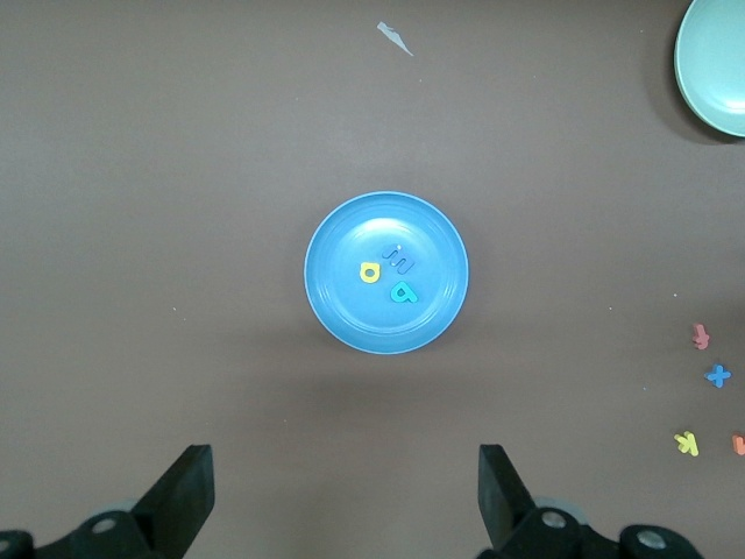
the blue plate seen at (x=387, y=261) side relative to gripper (left/right) = right
fingertip advance needed to reach the blue plate seen at (x=387, y=261) (metres) = 0.398
